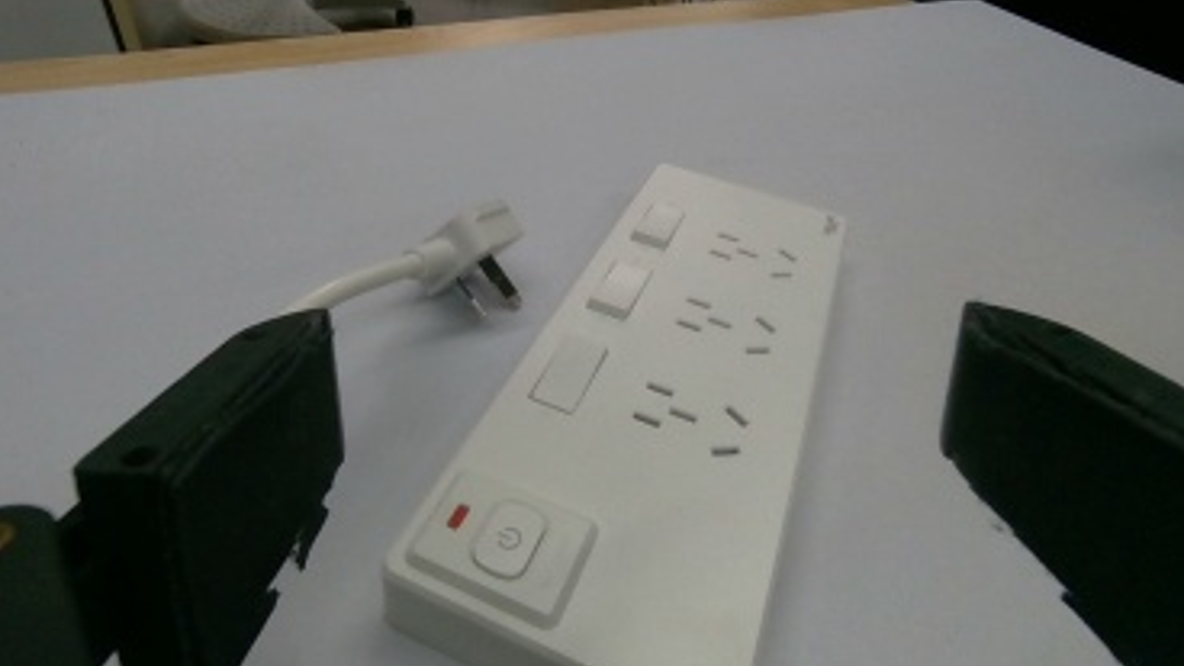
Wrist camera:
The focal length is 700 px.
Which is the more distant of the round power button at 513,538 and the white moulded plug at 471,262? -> the white moulded plug
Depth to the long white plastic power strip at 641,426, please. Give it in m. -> 0.20 meters
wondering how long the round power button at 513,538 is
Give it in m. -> 0.02 meters
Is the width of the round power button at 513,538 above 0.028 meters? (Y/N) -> N
